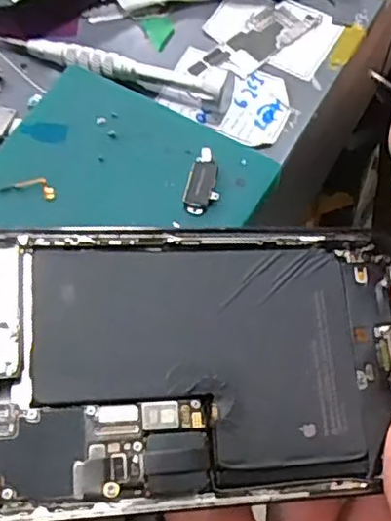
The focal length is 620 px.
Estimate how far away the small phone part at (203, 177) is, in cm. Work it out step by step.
Edge pixels: (211, 150), (192, 215)
Physical size ≈ 2.7 cm
Size in the image = √((211 - 192)² + (215 - 150)²) = 68 px
Depth = focal length × physical size / size in the image = 620 × 2.7 / 68 = 24.6 cm
